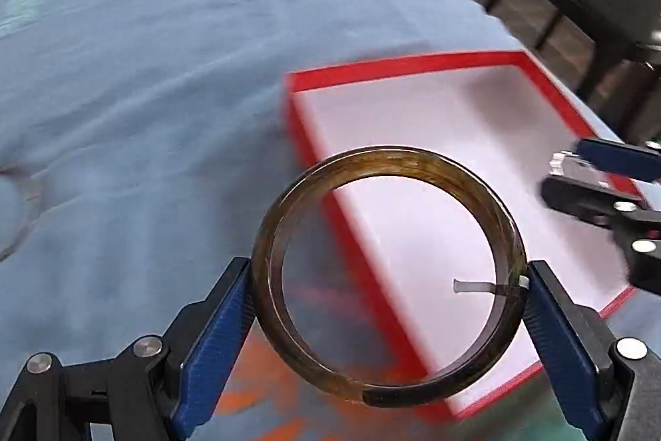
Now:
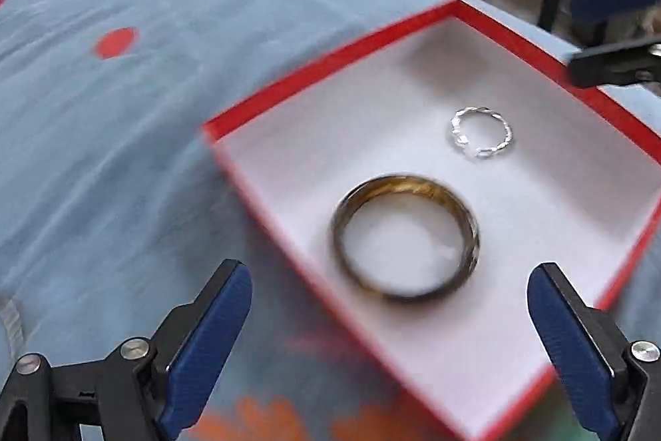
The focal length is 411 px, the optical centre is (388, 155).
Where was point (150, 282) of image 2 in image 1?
[190, 200]
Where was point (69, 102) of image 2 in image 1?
[148, 17]
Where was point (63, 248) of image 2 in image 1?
[110, 143]
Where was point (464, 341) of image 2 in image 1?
[455, 334]
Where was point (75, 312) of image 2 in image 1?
[106, 203]
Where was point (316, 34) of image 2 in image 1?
[392, 39]
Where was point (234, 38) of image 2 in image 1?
[319, 16]
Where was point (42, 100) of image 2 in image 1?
[120, 6]
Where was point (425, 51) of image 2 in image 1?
[484, 85]
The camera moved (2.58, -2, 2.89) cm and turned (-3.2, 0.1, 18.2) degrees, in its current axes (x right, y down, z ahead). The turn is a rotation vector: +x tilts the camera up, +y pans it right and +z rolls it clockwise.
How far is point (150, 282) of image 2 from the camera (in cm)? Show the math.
In image 1: (190, 200)
Lens distortion: too large to triangulate
Depth by eye: about 18.2 cm
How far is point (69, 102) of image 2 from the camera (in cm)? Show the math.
In image 1: (148, 17)
Lens distortion: too large to triangulate
Depth by eye: about 26.0 cm
